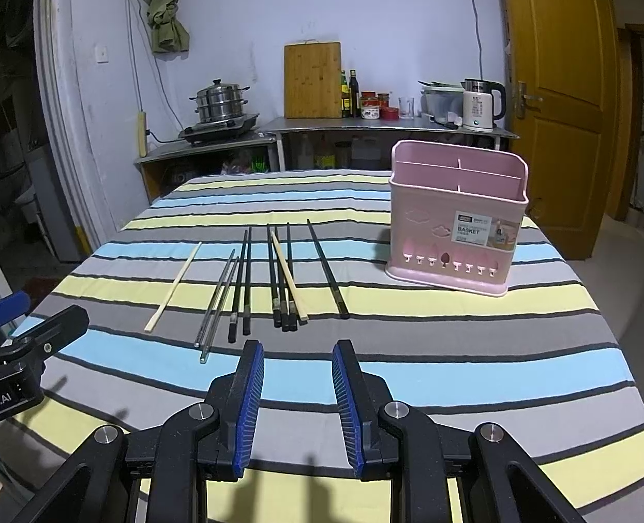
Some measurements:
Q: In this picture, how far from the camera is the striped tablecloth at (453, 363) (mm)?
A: 244 mm
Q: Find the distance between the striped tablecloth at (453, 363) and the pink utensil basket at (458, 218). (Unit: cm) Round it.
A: 14 cm
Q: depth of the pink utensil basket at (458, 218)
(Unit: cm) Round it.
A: 29 cm
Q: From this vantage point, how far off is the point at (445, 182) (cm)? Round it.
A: 33 cm
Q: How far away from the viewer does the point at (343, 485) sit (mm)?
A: 164 mm
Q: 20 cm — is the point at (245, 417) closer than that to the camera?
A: Yep
